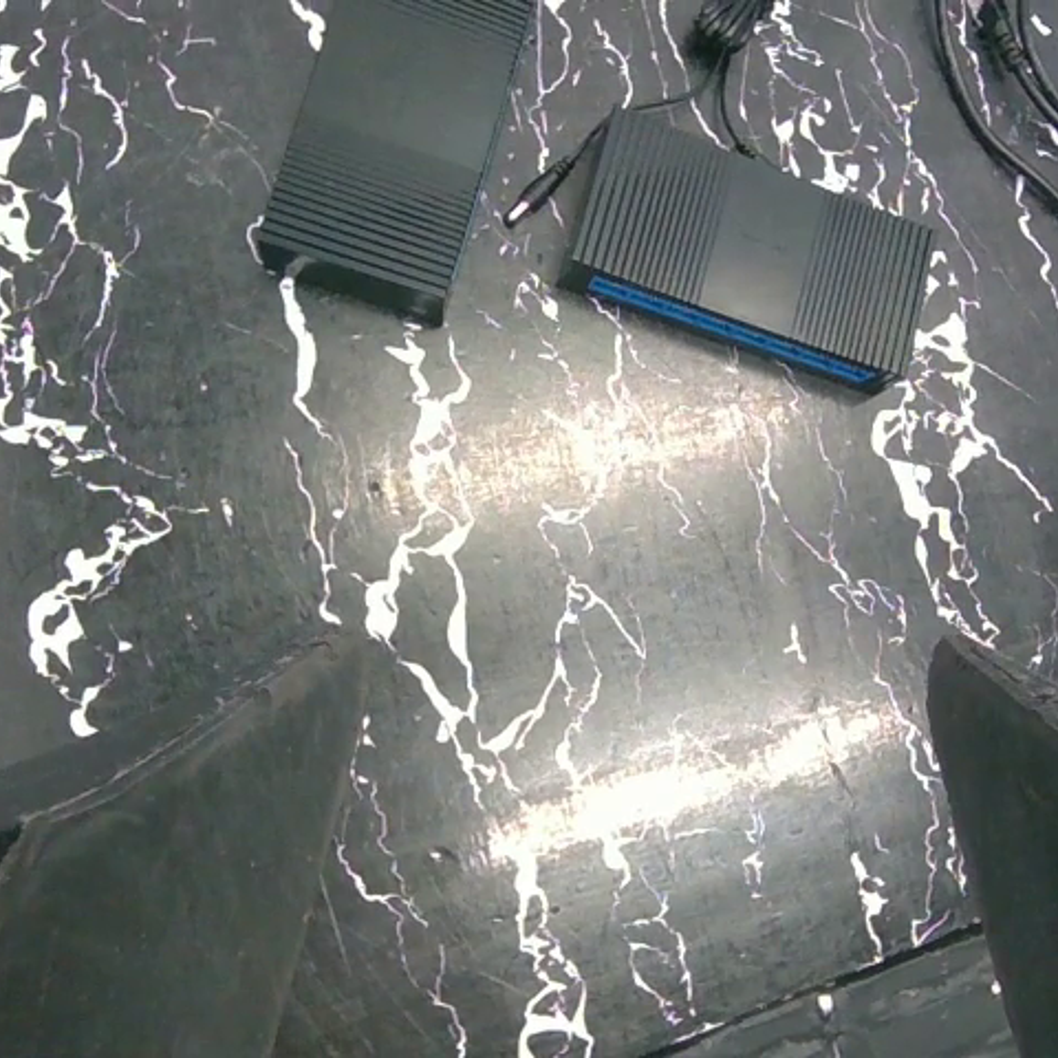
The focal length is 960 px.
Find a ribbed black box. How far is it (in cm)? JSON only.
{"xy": [366, 221], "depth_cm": 33.0}
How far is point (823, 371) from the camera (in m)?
0.39
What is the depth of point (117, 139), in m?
0.34
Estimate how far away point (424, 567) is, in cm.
34.9
